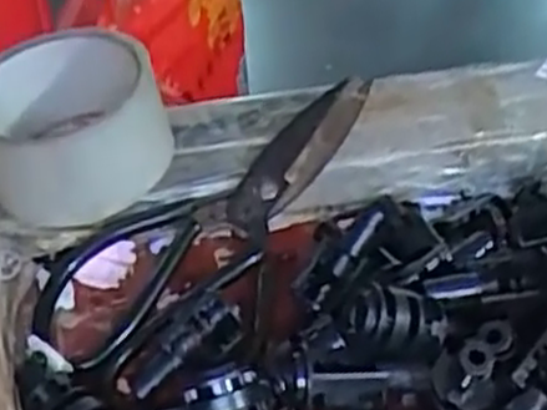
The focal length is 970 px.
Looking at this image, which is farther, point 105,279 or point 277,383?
point 105,279

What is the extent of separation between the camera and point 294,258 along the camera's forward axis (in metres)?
0.445

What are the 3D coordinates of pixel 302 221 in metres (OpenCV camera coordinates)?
(0.014, 0.008, 0.475)

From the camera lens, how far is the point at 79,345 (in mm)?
412

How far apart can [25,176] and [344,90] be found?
0.165m

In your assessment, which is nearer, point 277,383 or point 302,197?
point 277,383

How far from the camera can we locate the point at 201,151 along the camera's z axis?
1.524 ft

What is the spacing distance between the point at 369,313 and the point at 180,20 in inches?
19.87

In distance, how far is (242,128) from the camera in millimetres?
475

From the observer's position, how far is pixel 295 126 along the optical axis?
468 millimetres

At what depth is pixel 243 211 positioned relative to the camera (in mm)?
443

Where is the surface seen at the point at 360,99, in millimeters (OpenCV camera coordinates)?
(43, -53, 483)

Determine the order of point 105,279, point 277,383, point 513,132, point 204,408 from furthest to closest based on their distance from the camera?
1. point 513,132
2. point 105,279
3. point 277,383
4. point 204,408

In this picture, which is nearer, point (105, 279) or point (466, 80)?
point (105, 279)

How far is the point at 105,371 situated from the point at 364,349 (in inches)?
4.15

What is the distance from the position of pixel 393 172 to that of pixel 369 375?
14.3cm

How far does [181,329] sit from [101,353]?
1.43 inches

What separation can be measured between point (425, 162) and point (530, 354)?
0.461 feet

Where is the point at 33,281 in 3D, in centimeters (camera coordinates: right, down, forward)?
(-10.8, 3.4, 43.0)

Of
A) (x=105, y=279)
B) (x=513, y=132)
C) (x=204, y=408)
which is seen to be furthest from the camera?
(x=513, y=132)

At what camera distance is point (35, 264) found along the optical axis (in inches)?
17.11

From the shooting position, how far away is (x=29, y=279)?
1.412 ft

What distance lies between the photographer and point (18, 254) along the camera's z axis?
43.6 centimetres
